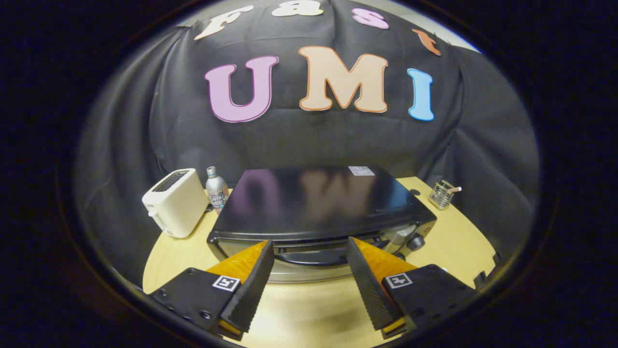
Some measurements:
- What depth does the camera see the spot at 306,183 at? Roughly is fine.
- 28 cm
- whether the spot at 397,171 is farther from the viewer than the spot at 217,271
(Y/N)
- Y
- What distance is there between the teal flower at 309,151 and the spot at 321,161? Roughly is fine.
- no teal flower visible
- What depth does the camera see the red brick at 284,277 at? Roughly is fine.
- not in frame
